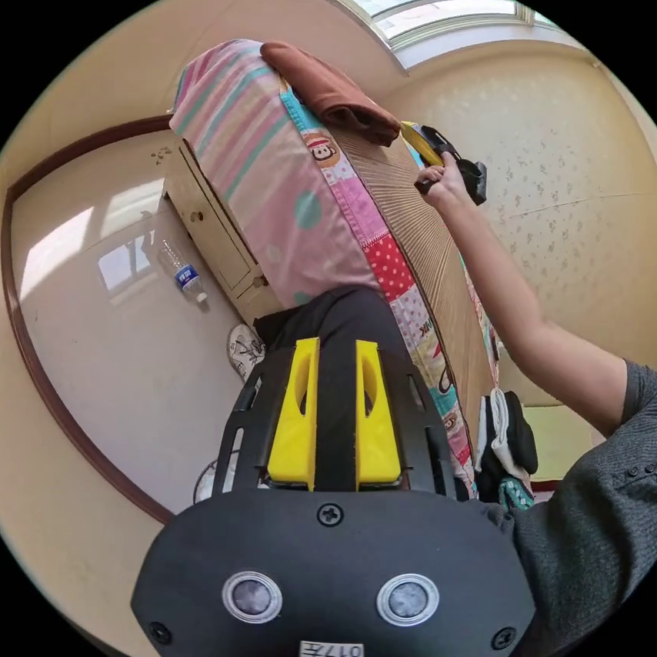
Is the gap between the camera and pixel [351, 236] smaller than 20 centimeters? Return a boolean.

False

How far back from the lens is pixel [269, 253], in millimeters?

Around 490 millimeters.

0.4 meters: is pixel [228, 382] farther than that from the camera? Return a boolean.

True

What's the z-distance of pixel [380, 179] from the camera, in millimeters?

Around 425 millimeters.

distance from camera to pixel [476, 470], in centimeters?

Around 71.3 centimeters.

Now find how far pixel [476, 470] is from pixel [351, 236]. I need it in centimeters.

Around 108.5 centimeters.

